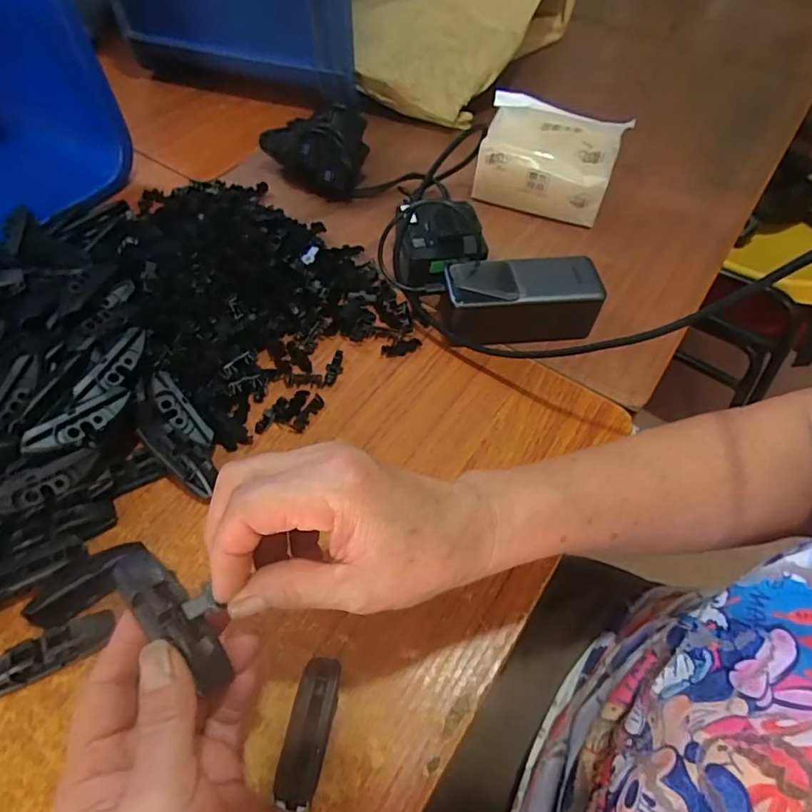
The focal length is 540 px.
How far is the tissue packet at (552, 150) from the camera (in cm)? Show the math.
Opposite edges: (481, 143), (611, 174)
True size ≈ 13.4 cm
Size in pixels = sqrt((611 - 481)^2 + (174 - 143)^2) = 134 px
Distance = focal length * true size / size in pixels = 540 * 13.4 / 134 = 54.0 cm
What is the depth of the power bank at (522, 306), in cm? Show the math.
Opposite edges: (439, 305), (606, 296)
True size ≈ 14.2 cm
Size in pixels = sqrt((606 - 439)^2 + (305 - 296)^2) = 167 px
Distance = focal length * true size / size in pixels = 540 * 14.2 / 167 = 45.9 cm
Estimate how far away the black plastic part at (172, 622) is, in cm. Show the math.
Opposite edges: (118, 559), (231, 681)
True size ≈ 7.5 cm
Size in pixels = sqrt((231 - 118)^2 + (681 - 559)^2) = 166 px
Distance = focal length * true size / size in pixels = 540 * 7.5 / 166 = 24.4 cm
